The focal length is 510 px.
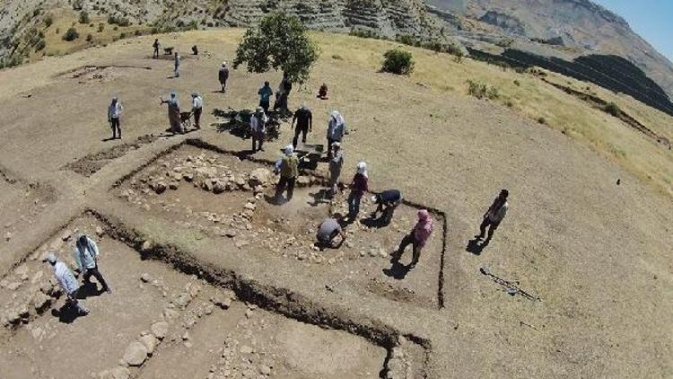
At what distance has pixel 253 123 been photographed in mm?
20234

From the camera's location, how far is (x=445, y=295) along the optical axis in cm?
1484

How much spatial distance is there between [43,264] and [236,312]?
18.5 feet

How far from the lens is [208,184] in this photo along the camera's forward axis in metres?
18.4

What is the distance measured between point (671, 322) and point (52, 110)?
28.3 meters

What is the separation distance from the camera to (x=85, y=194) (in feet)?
55.8

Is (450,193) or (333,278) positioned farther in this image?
(450,193)

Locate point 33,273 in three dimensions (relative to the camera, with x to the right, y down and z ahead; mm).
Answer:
(-8315, 2304, 14125)

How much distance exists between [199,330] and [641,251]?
1784cm

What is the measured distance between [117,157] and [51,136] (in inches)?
193

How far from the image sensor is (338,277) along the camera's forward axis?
1490 cm

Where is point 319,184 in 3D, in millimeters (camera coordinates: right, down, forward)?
(-628, -187, 19469)

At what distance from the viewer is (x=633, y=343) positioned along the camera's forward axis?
49.6 feet

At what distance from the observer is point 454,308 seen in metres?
14.4

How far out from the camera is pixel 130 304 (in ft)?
44.6

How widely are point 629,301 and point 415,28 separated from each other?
6494 cm

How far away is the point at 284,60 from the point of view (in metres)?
24.1

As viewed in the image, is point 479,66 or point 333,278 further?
point 479,66

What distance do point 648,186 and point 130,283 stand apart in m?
28.3

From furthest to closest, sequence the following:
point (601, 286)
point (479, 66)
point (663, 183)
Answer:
point (479, 66), point (663, 183), point (601, 286)

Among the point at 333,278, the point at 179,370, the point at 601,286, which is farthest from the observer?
the point at 601,286

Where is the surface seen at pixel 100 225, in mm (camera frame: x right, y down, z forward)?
(-7368, 1132, 16031)

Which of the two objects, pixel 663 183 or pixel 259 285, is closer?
pixel 259 285
